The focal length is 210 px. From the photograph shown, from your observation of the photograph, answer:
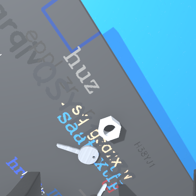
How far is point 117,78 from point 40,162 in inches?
6.05

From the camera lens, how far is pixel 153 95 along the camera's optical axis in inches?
36.04

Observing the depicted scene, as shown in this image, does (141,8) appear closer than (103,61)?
No

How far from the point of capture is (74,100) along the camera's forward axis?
0.848ft

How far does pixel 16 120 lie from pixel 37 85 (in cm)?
5.4

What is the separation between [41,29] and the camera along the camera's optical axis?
231 mm

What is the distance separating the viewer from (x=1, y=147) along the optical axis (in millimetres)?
271

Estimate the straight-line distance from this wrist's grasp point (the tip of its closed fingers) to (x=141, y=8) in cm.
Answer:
78.5

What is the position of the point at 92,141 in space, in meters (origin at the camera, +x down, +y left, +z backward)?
(0.058, 0.008, -0.278)

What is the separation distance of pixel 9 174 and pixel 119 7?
2.333 ft

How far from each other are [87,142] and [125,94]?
8.1 centimetres

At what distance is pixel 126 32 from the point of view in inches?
32.51

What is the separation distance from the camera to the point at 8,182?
0.947 feet

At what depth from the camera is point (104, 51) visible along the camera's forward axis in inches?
9.54

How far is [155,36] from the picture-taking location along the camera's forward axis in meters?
0.84

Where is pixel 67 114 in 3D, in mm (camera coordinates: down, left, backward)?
(21, 38, -264)

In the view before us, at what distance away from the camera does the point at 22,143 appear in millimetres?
272

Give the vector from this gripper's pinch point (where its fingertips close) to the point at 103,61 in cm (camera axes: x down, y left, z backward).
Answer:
(-10.4, 0.7, -9.8)

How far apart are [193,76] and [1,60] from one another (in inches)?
33.31

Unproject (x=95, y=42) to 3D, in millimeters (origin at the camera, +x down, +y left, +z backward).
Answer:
(-64, 3, -239)

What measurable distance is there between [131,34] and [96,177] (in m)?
0.66
